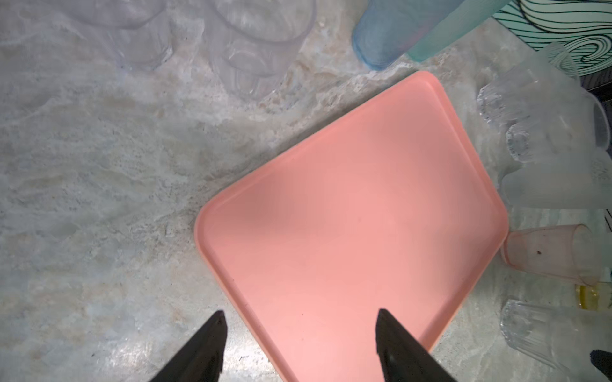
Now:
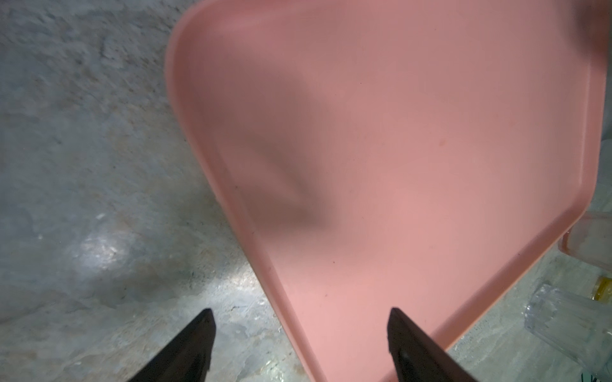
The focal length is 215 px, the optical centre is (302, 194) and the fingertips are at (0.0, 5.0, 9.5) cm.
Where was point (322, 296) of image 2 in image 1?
[299, 340]
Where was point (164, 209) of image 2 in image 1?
[196, 301]
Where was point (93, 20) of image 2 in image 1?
[162, 220]
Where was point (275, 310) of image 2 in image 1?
[267, 356]
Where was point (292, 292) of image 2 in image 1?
[277, 340]
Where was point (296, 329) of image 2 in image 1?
[283, 367]
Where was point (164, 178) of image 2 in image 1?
[195, 284]
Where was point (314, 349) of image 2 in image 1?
[299, 380]
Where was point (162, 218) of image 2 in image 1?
[195, 306]
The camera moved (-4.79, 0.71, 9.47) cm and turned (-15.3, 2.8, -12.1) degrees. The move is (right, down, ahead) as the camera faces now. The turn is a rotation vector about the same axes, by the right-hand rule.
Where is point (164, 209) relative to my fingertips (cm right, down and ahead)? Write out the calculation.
Same point in image 1: (196, 301)
Lens distortion: small
With the camera's turn undone = (196, 301) rotated by (15.3, -2.8, 12.1) degrees = (178, 215)
Parallax in x = 178 - 164 = 14 px
Pixels from centre = 178 - 302 = -124 px
Depth = (focal length · move right - pixels from centre · move ahead) / parallax = (215 · (-4.79) - (-124) · 9.47) / 14 = (-1029.85 - (-1174.28)) / 14 = 144.43 / 14 = 10.3 cm
Right of the camera = (x - centre x) · depth / focal length = (164 - 302) · 10.3 / 215 = -6.6 cm
Down from the camera = (y - centre y) · depth / focal length = (209 - 194) · 10.3 / 215 = 0.7 cm
From the fingertips = (right, down, depth) - fingertips = (-6.6, 0.7, 10.3) - (0.0, 5.0, 9.5) = (-6.6, -4.3, 0.8) cm
Between the fingers? no
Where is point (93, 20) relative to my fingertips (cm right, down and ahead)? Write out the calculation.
Same point in image 1: (162, 220)
Lens distortion: small, but non-square pixels can throw off triangulation
Estimated depth ≈ 8.0 cm
Right of the camera ≈ -7.8 cm
Down from the camera ≈ -6.1 cm
From the fingertips = (right, down, depth) - fingertips = (-7.8, -6.1, 8.0) - (0.0, 5.0, 9.5) = (-7.8, -11.1, -1.5) cm
Between the fingers? no
